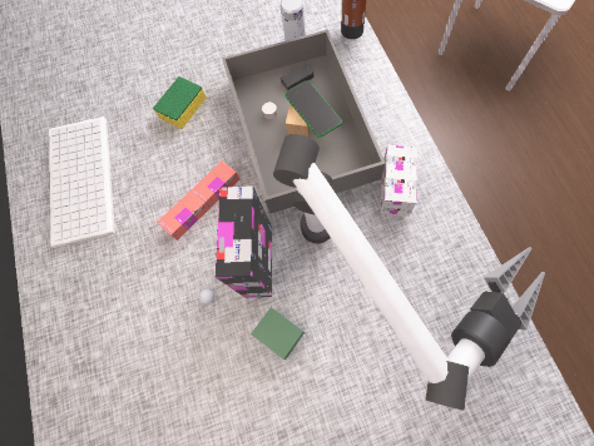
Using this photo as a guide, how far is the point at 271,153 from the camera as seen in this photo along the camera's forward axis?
0.896m

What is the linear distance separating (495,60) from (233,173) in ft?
5.478

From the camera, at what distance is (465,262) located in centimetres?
77.3

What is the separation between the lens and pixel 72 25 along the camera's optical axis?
1.084m

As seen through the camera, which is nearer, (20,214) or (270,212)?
(270,212)

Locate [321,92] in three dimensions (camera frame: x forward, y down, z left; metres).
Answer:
(0.942, -0.322, -0.061)

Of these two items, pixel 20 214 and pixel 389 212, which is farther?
pixel 20 214

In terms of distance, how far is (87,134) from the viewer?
939 mm

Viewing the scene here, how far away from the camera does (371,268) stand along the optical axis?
53.0 centimetres

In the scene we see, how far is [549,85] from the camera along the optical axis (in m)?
1.777

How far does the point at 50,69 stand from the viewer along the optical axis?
103.7 centimetres

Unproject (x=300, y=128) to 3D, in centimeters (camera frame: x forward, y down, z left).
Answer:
(86.7, -21.3, -0.8)

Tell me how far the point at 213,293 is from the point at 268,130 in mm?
397

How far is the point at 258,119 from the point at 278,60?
162mm

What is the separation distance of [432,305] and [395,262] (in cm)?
11.2

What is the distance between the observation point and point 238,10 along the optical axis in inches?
41.63

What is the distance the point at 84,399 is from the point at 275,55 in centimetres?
83.4

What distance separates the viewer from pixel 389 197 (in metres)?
0.757

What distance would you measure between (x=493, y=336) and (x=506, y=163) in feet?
4.487

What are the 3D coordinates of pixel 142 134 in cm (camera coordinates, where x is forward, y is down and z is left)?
(94.7, -21.0, 36.6)
